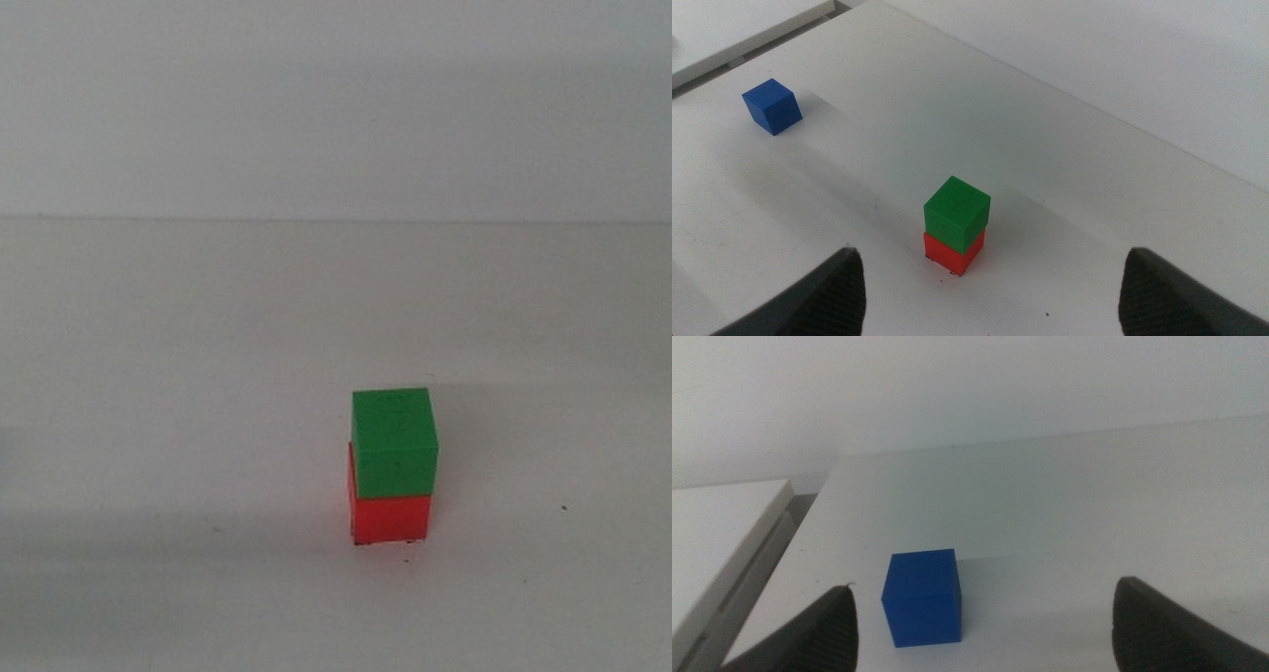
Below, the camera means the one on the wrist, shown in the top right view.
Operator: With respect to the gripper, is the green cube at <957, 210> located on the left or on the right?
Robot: left
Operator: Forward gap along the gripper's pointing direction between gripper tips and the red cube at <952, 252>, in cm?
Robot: 28.7 cm
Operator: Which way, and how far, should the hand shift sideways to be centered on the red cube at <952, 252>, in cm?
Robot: left 2.7 cm
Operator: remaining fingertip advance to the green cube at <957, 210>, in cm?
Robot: 27.3 cm
